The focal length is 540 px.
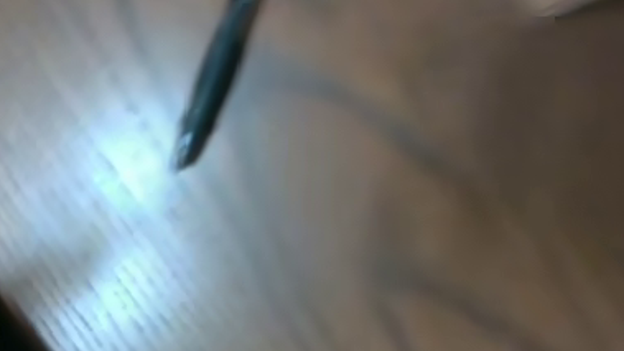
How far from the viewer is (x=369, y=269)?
0.22m

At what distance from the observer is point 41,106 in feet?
0.73

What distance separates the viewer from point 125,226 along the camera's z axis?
0.23m

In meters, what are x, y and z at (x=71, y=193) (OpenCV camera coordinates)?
(-0.107, 0.008, 0.225)

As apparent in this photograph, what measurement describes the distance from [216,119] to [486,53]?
0.340 feet

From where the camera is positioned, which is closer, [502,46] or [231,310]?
[502,46]

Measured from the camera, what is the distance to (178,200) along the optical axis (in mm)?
222

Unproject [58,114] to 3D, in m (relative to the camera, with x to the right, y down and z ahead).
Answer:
(-0.110, -0.027, 0.221)

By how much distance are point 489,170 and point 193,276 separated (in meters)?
0.13

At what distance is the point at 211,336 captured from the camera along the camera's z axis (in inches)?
9.01

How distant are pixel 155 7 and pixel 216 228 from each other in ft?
0.31

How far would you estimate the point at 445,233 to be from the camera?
0.21 metres

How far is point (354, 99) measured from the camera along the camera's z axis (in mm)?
211

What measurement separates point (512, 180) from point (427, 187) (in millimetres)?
30

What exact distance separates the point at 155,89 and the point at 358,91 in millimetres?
82

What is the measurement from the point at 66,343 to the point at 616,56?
0.25m

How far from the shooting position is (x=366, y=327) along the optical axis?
223 mm

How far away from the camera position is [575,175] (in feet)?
0.69

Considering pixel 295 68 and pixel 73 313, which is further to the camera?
pixel 73 313

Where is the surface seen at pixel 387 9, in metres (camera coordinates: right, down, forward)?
(0.027, -0.061, 0.206)

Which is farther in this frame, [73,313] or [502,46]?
[73,313]
